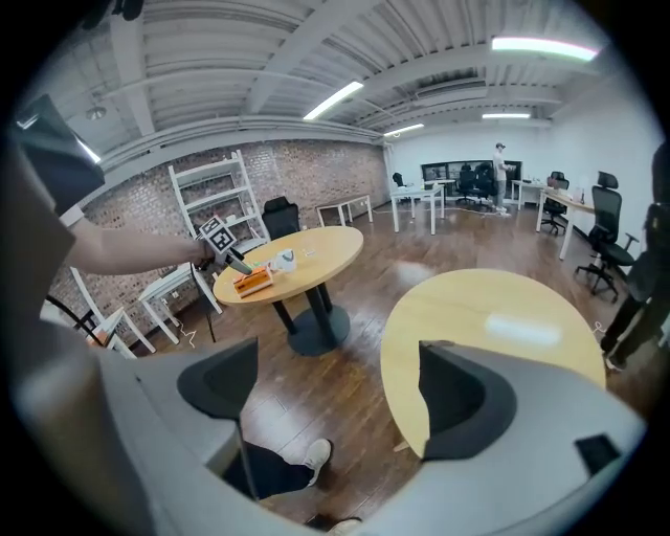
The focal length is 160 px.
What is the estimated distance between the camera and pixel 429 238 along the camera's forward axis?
7.785 feet

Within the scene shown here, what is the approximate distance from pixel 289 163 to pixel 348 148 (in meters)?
2.192

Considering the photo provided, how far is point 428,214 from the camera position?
3.559 m

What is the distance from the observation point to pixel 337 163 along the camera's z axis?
394.3cm

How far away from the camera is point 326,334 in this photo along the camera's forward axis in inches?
41.61

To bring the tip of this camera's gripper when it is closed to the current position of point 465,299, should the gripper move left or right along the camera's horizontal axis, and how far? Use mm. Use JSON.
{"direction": "right", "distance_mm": 362}

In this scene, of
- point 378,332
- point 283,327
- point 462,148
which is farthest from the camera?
point 462,148

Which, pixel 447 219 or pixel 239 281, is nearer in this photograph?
pixel 239 281

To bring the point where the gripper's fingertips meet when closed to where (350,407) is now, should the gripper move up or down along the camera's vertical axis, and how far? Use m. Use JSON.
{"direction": "down", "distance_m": 0.758}

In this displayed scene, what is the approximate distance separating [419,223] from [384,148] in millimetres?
4194

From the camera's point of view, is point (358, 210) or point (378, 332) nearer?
point (378, 332)

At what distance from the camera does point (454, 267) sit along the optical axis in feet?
5.144

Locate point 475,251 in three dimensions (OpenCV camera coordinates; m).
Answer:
(1.871, -0.161, 1.708)

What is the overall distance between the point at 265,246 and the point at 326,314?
79.0 centimetres

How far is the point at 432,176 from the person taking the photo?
4.636 meters

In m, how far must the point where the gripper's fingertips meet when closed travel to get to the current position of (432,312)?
0.370

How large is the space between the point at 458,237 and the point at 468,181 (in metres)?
3.040

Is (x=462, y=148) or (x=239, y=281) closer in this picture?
(x=239, y=281)

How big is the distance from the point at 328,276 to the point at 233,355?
0.567 meters

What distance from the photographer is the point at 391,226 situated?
3.305 meters

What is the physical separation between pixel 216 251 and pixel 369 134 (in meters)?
5.579

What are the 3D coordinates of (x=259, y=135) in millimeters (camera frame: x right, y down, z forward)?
(-1475, -2461, 2357)

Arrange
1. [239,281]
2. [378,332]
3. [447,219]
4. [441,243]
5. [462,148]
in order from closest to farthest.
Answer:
[239,281], [378,332], [441,243], [447,219], [462,148]

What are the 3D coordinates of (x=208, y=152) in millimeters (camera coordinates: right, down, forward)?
(-2140, -1878, 1889)

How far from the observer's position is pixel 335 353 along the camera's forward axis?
1.063 m

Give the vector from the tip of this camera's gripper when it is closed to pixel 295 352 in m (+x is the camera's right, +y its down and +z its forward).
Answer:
(-0.312, 0.647, 1.028)

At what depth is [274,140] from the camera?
2.671 m
